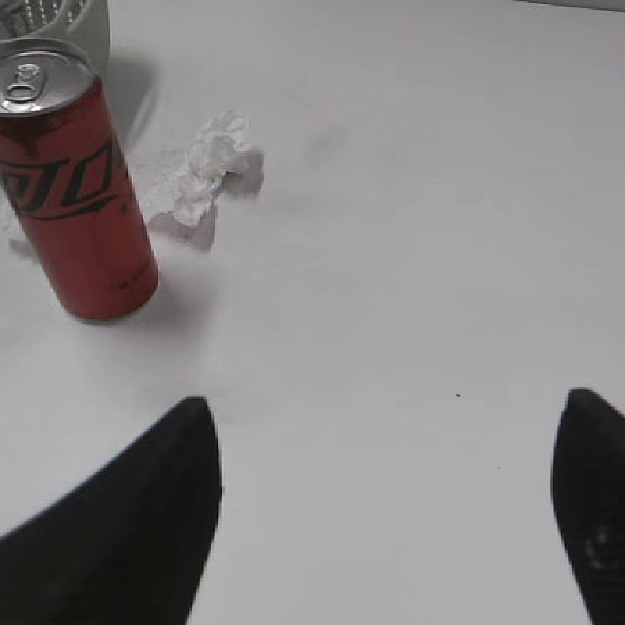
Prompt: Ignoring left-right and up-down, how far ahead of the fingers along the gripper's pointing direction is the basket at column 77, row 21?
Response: approx. 36.4 cm

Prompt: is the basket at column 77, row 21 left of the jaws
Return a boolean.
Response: true

